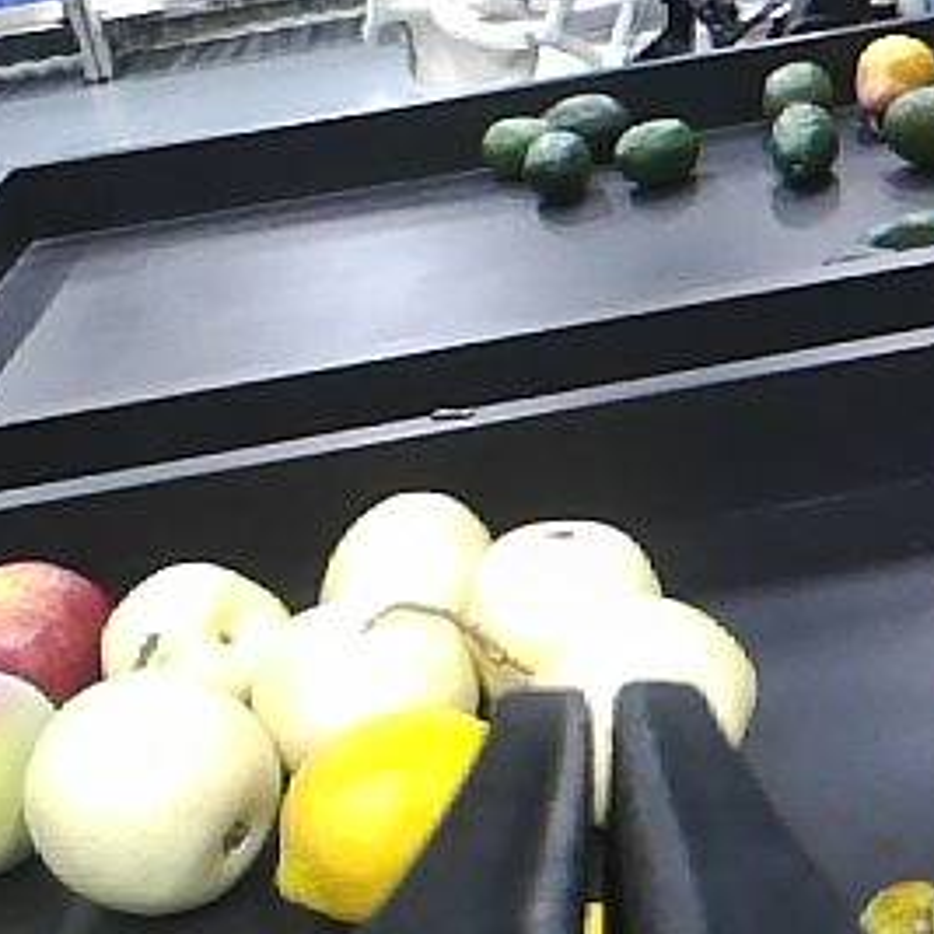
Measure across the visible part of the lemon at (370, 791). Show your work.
True size ≈ 7.4 cm
Edge pixels: (303, 904), (420, 709)
Size in pixels = sqrt((420 - 303)^2 + (904 - 709)^2) = 227 px
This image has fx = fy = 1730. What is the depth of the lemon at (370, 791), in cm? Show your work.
Distance = focal length * true size / size in pixels = 1730 * 7.4 / 227 = 56.4 cm
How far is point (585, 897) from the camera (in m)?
0.10
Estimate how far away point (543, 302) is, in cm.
121.1
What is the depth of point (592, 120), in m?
1.54
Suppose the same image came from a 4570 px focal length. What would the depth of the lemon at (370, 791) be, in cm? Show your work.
Distance = focal length * true size / size in pixels = 4570 * 7.4 / 227 = 149.0 cm
